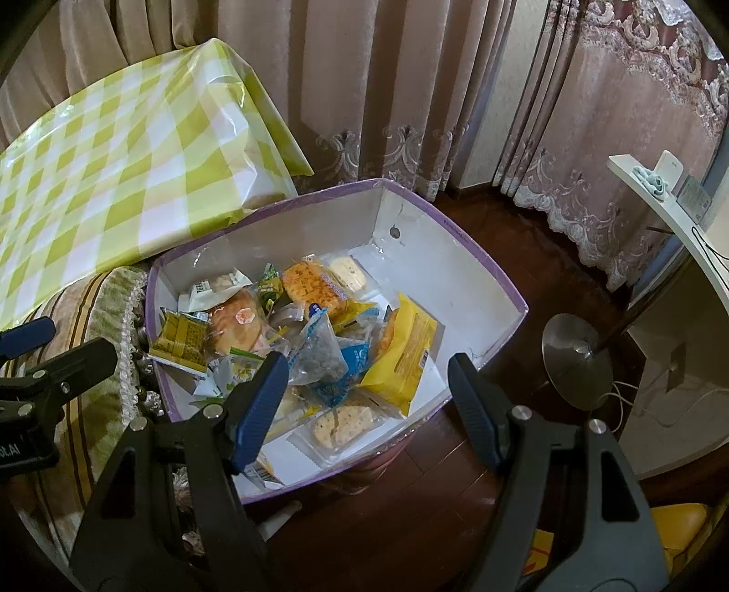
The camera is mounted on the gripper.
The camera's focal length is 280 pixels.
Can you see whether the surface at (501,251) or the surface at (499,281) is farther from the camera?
The surface at (501,251)
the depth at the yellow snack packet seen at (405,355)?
About 10.9 in
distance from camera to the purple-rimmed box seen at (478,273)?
About 11.6 in
